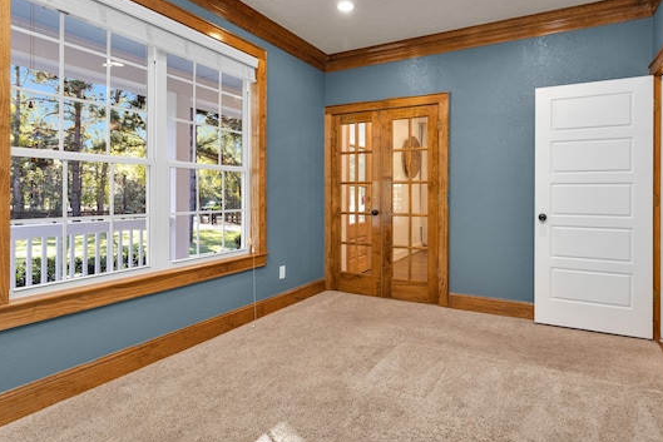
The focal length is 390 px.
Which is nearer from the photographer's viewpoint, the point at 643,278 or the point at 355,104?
the point at 643,278

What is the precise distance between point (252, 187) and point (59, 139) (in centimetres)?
157

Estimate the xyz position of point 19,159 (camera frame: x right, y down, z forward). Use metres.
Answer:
(-3.97, -0.80, 5.22)

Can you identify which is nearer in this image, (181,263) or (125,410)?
(125,410)

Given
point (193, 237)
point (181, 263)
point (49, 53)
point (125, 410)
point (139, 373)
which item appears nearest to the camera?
point (125, 410)

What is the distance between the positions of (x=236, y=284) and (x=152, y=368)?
0.94 meters

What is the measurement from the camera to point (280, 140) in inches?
155

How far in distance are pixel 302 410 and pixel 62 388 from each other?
4.41 feet

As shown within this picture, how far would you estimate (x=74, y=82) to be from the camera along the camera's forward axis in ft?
19.7

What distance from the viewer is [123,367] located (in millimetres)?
2588

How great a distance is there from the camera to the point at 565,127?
10.4 feet

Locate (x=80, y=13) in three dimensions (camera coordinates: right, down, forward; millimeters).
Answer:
(-1453, -1216, 2314)

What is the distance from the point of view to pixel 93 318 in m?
2.45

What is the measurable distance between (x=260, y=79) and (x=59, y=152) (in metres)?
1.82

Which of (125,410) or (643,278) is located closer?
(125,410)

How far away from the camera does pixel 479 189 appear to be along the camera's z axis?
3.77 meters

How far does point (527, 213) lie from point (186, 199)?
4944mm

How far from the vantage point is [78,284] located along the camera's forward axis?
8.00ft

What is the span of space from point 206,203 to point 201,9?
3188 mm

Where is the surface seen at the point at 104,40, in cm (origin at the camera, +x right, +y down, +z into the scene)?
(-261, -210, 460)

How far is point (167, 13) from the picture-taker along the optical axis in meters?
2.77

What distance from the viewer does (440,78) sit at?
12.8 feet

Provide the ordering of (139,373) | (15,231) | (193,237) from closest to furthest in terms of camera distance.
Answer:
1. (139,373)
2. (15,231)
3. (193,237)
